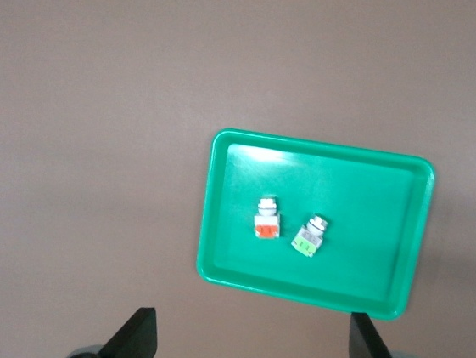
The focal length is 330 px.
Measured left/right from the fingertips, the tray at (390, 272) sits 0.19 m to the right.
